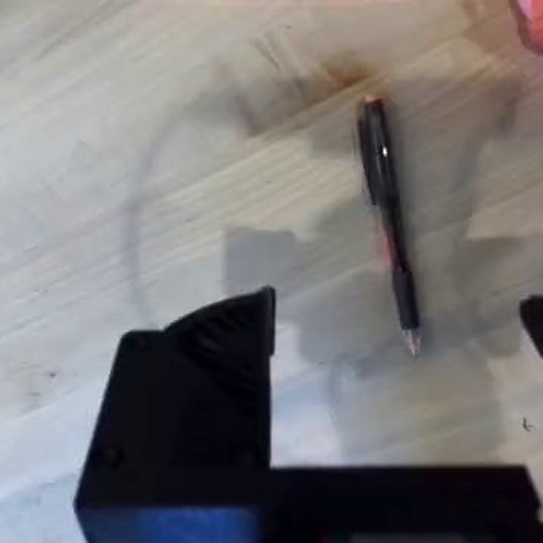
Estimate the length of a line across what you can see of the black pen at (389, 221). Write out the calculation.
Real span ~ 14.7 cm
Edges: (366, 98), (414, 355)
Apparent span = sqrt((414 - 366)**2 + (355 - 98)**2) = 261 px
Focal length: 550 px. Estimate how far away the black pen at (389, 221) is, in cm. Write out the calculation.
Depth = focal length * real span / apparent span = 550 * 14.7 / 261 = 31.0 cm
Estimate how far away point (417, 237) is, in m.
0.311
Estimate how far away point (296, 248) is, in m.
0.317
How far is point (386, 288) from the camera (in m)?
0.317
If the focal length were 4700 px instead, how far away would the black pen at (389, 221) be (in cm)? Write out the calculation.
Depth = focal length * real span / apparent span = 4700 * 14.7 / 261 = 264.7 cm
